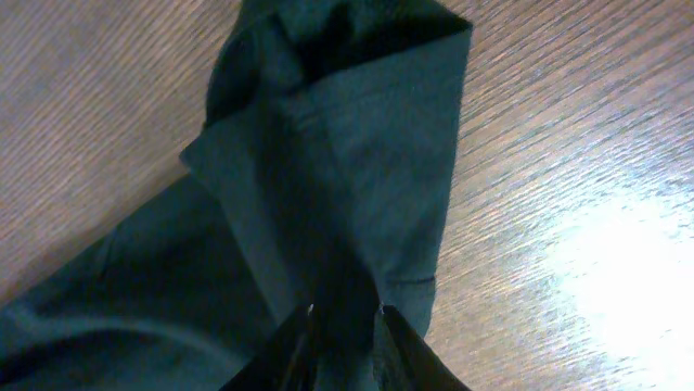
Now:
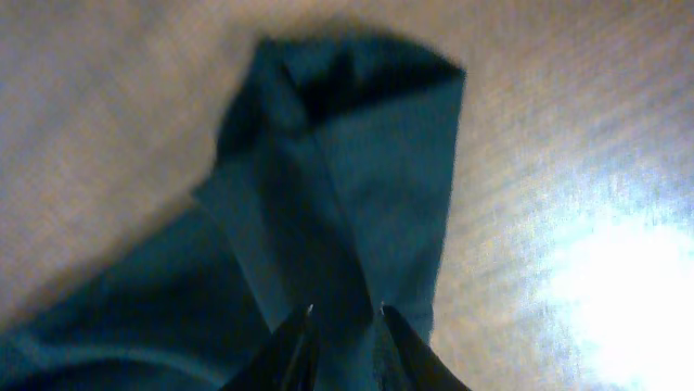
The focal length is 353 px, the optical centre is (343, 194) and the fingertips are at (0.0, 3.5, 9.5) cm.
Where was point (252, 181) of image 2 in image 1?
[244, 144]
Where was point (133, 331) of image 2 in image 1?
[129, 303]
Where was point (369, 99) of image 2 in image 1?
[369, 53]
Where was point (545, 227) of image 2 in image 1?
[553, 192]
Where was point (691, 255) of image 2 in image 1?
out of view
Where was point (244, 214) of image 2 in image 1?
[238, 181]
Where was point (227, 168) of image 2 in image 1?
[217, 129]
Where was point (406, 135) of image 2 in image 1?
[408, 92]
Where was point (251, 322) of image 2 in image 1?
[246, 291]
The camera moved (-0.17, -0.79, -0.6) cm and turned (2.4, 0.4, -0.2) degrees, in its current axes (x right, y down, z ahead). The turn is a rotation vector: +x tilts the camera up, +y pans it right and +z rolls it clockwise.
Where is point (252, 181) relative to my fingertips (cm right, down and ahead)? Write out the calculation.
In image 1: (244, 144)
Lens distortion: small
Corrected for the turn = (244, 144) rotated by (-2.4, -0.4, 0.2) degrees = (242, 159)
Shift in y = 159 - 181 = -22 px
Pixels from centre = 159 - 194 = -35 px
Depth = (focal length * move down - pixels from centre * move ahead) / shift = (353 * (-0.79) - (-35) * (-0.6)) / (-22) = (-278.87 - 21) / (-22) = -299.87 / (-22) = 13.6 cm
Right of the camera = (x - centre x) * depth / focal length = (252 - 343) * 13.6 / 353 = -3.5 cm
Down from the camera = (y - centre y) * depth / focal length = (181 - 194) * 13.6 / 353 = -0.5 cm
Offset = (right, down, depth) - fingertips = (-3.5, -0.5, 13.6) - (0.0, 3.5, 9.5) = (-3.5, -4.0, 4.1) cm
Between the fingers? no
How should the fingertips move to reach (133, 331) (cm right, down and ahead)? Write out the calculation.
In image 1: (129, 303)
Lens distortion: small
Corrected for the turn = (129, 303) rotated by (-2.4, -0.4, 0.2) degrees = (122, 319)
Shift in y = 319 - 331 = -12 px
Pixels from centre = 319 - 194 = 125 px
Depth = (focal length * move down - pixels from centre * move ahead) / shift = (353 * (-0.79) - 125 * (-0.6)) / (-12) = (-278.87 - (-75)) / (-12) = -203.87 / (-12) = 17.0 cm
Right of the camera = (x - centre x) * depth / focal length = (133 - 343) * 17.0 / 353 = -10.1 cm
Down from the camera = (y - centre y) * depth / focal length = (331 - 194) * 17.0 / 353 = 6.6 cm
Offset = (right, down, depth) - fingertips = (-10.1, 6.6, 17.0) - (0.0, 3.5, 9.5) = (-10.1, 3.1, 7.5) cm
Between the fingers? no
